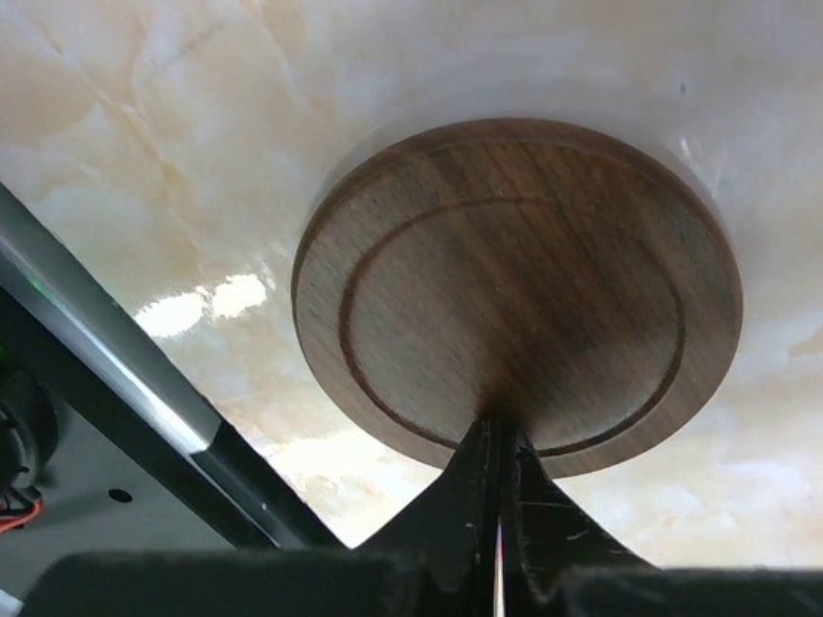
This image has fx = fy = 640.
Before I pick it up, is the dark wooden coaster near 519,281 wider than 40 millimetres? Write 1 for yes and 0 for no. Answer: 1
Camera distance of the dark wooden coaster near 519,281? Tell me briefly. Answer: 121 millimetres or so.
